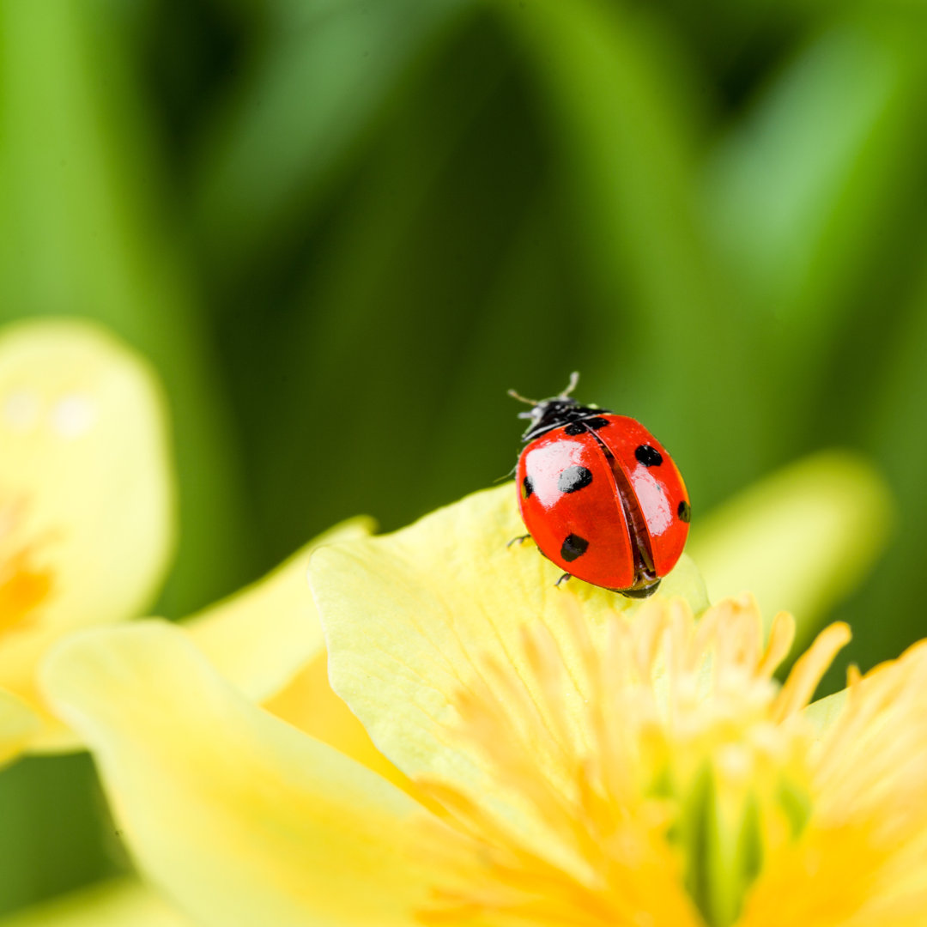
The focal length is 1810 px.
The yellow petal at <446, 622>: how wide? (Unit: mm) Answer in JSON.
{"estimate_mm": 12}
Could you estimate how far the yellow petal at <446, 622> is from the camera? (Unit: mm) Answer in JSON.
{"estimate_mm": 59}
